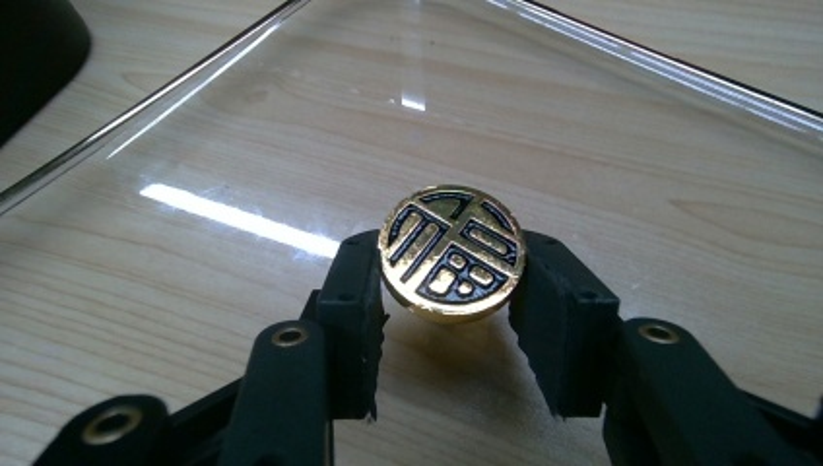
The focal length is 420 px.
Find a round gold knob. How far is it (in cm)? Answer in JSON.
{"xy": [451, 251], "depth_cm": 8.6}
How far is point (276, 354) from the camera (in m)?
0.062
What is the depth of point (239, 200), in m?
0.144
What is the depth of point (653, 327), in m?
0.067
